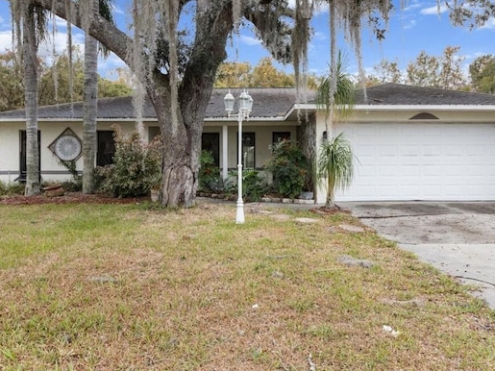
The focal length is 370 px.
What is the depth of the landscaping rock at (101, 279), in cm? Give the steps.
Opposite edges: (88, 279), (116, 278)
Physical size ≈ 26.4 cm
Size in the image = √((116 - 88)² + (279 - 278)²) = 28 px
Depth = focal length × physical size / size in the image = 370 × 26.4 / 28 = 348.9 cm
